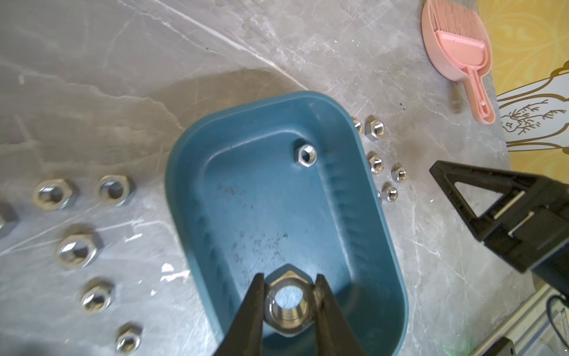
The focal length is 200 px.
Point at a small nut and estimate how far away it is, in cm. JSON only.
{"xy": [304, 156], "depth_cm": 22.9}
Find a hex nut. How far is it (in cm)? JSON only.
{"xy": [277, 318], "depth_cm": 8.5}
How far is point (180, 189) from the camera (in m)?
0.14
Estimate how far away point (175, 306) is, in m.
0.18
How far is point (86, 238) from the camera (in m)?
0.16
